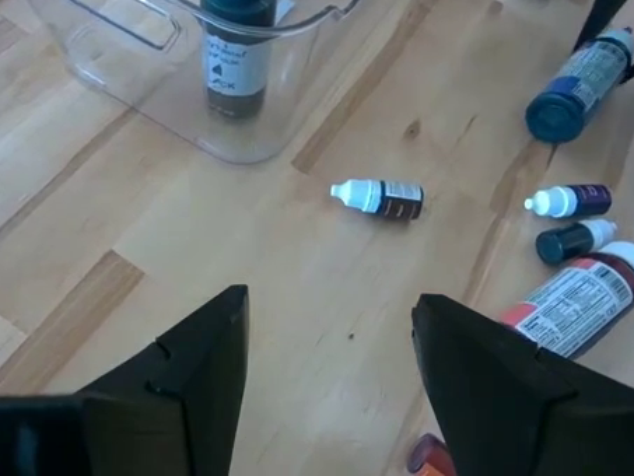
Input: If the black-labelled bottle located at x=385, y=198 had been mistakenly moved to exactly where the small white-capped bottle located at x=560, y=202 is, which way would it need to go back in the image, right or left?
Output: Left
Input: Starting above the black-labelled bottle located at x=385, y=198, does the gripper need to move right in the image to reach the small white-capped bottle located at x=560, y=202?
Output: Yes
